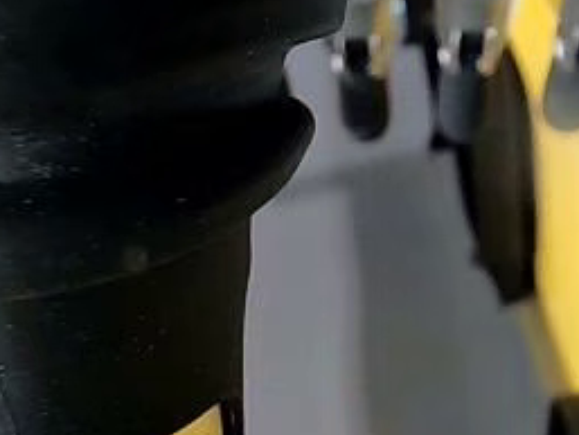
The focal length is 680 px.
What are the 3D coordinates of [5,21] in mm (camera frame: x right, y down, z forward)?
(-20, -14, 50)

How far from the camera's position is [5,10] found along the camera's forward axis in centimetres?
5.0

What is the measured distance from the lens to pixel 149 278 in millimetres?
67

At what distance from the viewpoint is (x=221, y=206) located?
64 mm

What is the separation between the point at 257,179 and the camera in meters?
0.07

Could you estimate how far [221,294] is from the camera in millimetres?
74

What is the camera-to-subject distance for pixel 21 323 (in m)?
0.07

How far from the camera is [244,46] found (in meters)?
0.06

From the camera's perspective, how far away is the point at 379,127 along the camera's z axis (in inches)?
7.33

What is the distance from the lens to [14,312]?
6.6 centimetres
